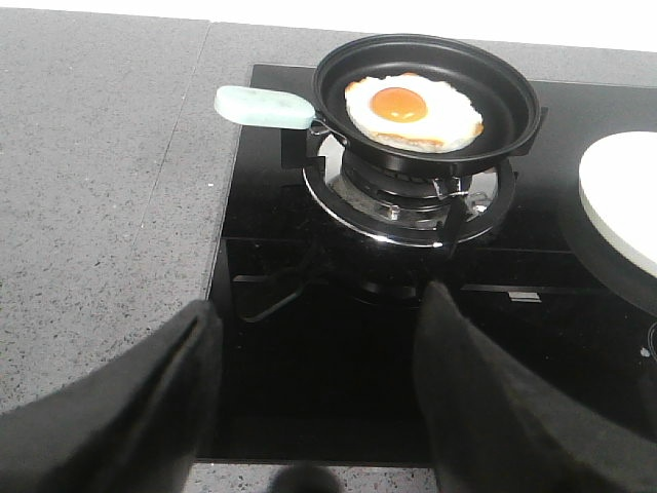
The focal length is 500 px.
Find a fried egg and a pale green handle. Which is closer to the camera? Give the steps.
Fried egg: pixel (409, 112), depth: about 36.9 cm
Pale green handle: pixel (252, 107), depth: about 29.7 cm
Comparison: 29.7 < 36.9
Answer: pale green handle
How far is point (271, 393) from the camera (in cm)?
29.3
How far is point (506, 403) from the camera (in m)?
0.08
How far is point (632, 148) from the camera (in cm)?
45.7
